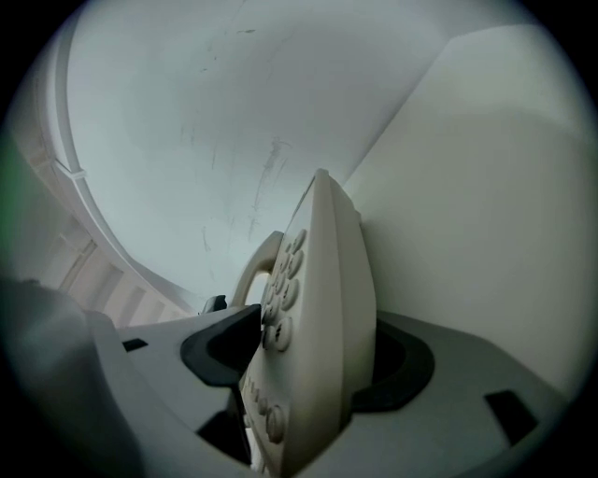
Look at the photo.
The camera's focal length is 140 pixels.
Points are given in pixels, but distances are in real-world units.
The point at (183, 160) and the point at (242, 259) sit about 35.8 centimetres from each other.
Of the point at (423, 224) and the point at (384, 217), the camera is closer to the point at (423, 224).
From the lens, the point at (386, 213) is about 14.6 centimetres away.
